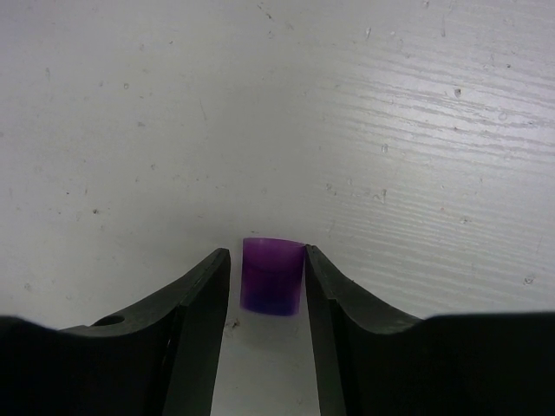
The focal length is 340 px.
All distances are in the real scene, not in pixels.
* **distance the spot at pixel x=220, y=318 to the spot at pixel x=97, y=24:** 0.150m.
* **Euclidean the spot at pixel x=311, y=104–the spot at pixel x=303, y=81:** 0.011m.
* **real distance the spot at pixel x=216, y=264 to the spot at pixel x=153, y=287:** 0.061m.
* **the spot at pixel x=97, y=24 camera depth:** 0.163m.
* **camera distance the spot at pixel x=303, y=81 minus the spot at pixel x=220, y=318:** 0.027m.
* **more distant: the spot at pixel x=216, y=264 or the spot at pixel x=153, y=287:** The spot at pixel x=153, y=287.
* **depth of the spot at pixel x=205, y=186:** 0.158m.
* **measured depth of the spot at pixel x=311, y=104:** 0.149m.
